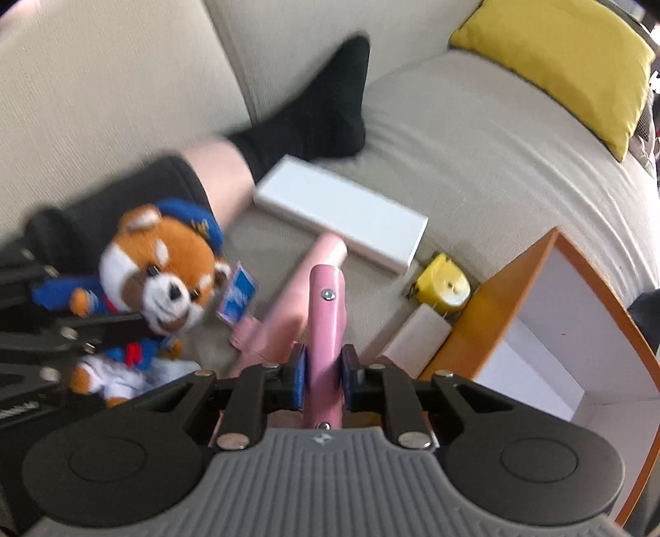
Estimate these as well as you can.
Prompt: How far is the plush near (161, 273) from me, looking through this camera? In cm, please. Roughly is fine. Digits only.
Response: 14

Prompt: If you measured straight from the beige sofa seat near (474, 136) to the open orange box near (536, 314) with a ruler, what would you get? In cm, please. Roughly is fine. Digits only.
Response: 25

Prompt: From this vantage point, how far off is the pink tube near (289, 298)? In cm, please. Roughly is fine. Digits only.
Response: 23

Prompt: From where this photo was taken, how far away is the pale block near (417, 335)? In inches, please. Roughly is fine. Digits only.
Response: 9

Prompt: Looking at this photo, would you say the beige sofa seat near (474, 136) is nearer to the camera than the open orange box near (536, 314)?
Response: No

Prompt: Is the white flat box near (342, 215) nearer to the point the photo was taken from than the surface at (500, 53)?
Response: Yes

